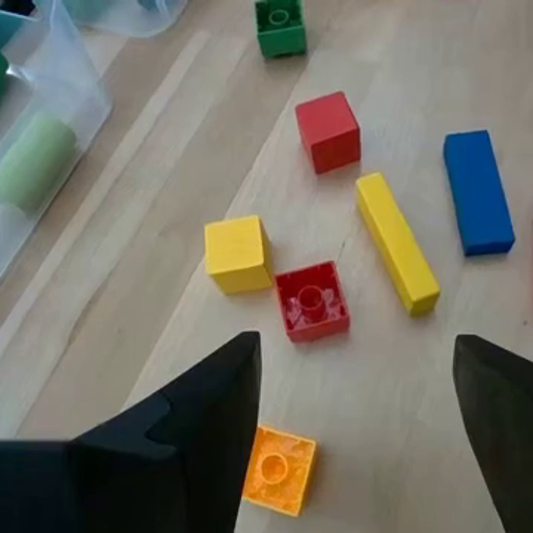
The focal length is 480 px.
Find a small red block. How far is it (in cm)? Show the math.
Pixel: (316, 313)
Edge pixels: (303, 268), (321, 337)
Span in the image = √((321 − 303)² + (337 − 268)²) = 71 px
Actual span ≈ 3.6 cm
Distance from the camera = focal length × actual span / span in the image = 480 × 3.6 / 71 = 24.3 cm
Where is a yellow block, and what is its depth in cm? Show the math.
Pixel: (410, 273)
Edge pixels: (380, 252), (413, 235)
Span in the image = √((413 − 380)² + (252 − 235)²) = 37 px
Actual span ≈ 1.9 cm
Distance from the camera = focal length × actual span / span in the image = 480 × 1.9 / 37 = 24.6 cm
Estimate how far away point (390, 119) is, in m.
0.301
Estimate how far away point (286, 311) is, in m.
0.241
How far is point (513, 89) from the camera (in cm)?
29.8
